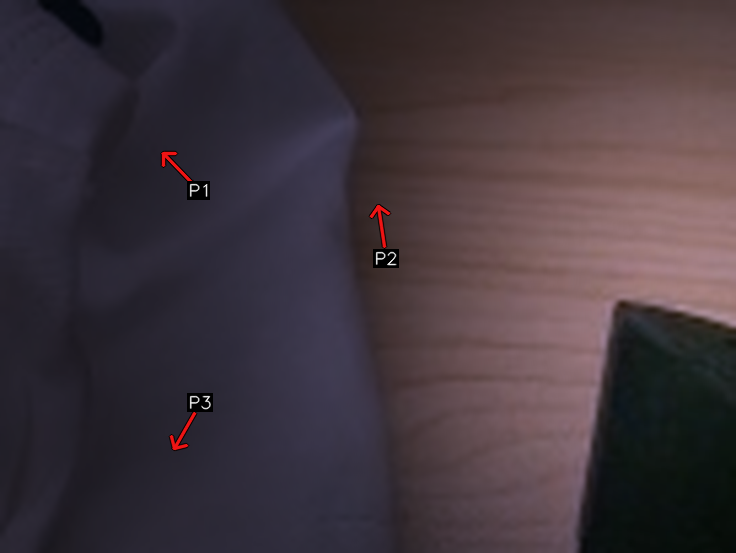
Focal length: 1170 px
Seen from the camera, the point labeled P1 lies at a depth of 0.18 m.
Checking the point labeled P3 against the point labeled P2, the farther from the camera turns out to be the point labeled P2.
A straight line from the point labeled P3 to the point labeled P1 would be 0.05 m long.
